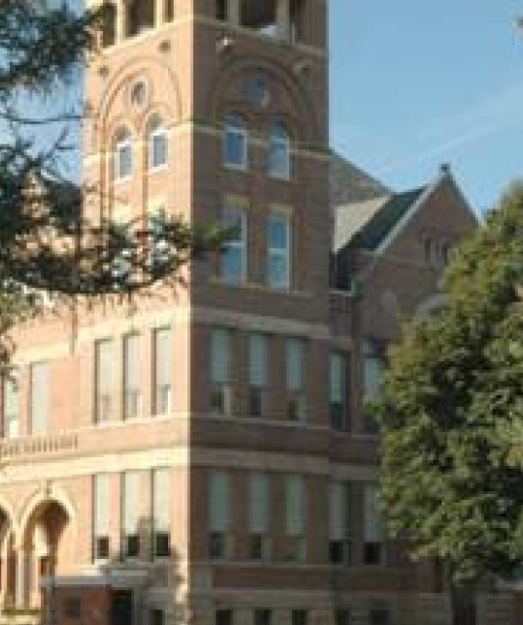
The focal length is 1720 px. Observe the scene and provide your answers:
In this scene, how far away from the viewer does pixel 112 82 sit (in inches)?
2016

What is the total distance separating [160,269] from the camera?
21.2 meters

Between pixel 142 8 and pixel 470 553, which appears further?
pixel 142 8

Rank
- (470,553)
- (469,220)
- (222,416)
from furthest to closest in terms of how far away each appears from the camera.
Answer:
(469,220) → (222,416) → (470,553)

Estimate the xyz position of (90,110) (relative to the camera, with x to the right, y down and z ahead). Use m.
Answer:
(-2.08, -2.46, 20.81)

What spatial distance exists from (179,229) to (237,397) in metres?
27.1

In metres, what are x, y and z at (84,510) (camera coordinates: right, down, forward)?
(-5.11, 5.73, 50.06)

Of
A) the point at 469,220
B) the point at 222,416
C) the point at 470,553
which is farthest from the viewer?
the point at 469,220

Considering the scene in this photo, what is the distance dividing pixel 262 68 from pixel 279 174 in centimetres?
315

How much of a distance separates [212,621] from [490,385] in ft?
36.5

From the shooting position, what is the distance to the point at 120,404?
49373mm

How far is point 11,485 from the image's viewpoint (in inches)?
2094

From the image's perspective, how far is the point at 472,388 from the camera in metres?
41.4

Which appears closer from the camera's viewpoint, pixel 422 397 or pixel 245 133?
pixel 422 397

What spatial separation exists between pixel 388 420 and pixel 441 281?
12.8 ft

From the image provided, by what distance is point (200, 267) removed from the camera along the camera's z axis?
156 ft

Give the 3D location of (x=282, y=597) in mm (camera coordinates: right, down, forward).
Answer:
(592, 7952, 48626)

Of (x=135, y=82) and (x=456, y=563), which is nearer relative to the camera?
(x=456, y=563)

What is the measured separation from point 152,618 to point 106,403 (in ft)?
21.8

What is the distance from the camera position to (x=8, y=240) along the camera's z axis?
66.5ft

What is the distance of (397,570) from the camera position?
174 ft

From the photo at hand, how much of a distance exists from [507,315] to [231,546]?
40.2 feet

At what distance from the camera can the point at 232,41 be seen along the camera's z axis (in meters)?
49.2
